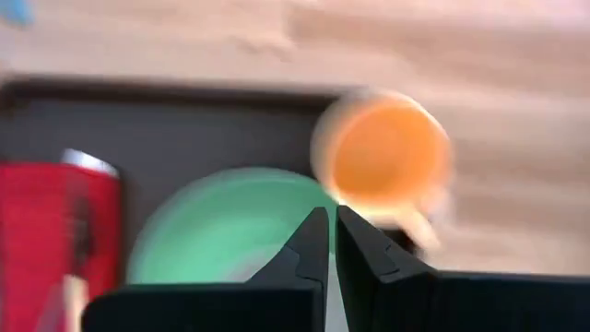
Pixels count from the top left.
Looking through the camera, the orange cup near 387,158 is about 22.9 centimeters away.
In the depth comparison of the point at 308,251 and the point at 327,109, the closer one is the point at 308,251.
The point at 555,87 has a depth from the camera of 28.4 centimeters.
As far as I can tell, the point at 364,277 is 6.6 centimeters from the camera.
The distance between the lens and the point at 311,254 is 6.7 centimeters.
Looking through the camera, the point at 411,68 is about 29.0 centimeters away.
